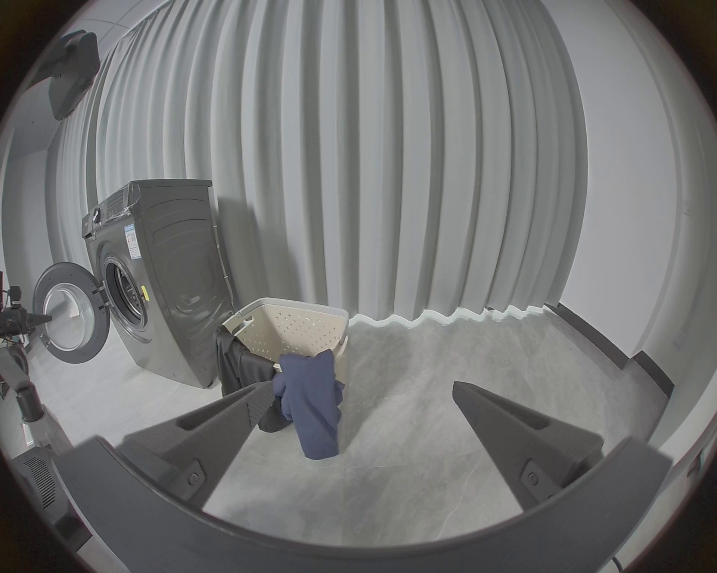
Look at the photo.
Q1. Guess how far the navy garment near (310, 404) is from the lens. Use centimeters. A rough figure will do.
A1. 41 centimeters

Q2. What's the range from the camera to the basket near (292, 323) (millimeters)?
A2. 706 millimeters

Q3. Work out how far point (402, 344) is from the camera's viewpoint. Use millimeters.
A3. 976 millimeters

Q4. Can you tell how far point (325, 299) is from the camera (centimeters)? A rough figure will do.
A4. 115 centimeters

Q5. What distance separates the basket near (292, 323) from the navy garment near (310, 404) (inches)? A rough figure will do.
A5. 14 inches

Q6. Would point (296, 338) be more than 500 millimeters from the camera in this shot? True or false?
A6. True

